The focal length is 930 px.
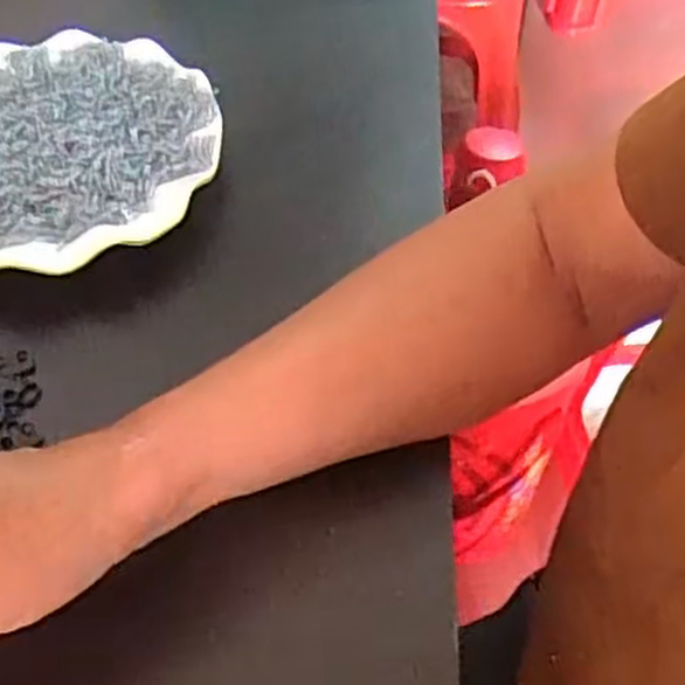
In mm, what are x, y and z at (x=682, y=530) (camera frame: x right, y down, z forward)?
(109, 60, 313)

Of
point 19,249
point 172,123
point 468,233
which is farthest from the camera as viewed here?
point 172,123

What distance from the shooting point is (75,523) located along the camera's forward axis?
0.300 metres

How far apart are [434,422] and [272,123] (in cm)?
23.1

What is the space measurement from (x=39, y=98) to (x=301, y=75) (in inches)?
6.12

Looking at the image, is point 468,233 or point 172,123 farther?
point 172,123

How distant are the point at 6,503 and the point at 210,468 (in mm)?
69

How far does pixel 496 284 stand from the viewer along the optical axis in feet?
1.209

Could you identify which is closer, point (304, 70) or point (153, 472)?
point (153, 472)

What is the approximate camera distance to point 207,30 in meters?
0.571

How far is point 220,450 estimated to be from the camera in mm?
328

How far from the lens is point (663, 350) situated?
0.350 metres

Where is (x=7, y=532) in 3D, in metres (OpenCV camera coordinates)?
(-0.104, 0.058, 0.291)

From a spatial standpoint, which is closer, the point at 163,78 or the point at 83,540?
the point at 83,540

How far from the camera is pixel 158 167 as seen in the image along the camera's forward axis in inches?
18.57

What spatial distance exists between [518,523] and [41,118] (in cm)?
80.3

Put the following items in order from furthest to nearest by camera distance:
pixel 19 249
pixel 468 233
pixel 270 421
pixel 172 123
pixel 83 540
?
1. pixel 172 123
2. pixel 19 249
3. pixel 468 233
4. pixel 270 421
5. pixel 83 540

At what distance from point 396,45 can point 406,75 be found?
2.6cm

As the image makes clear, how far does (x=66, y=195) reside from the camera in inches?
18.15

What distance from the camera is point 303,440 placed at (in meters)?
0.352

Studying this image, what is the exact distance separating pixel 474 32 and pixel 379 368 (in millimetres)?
1026

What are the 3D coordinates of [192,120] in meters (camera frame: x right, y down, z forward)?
(-0.082, -0.121, 0.493)

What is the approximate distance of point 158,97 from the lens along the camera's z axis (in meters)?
0.504
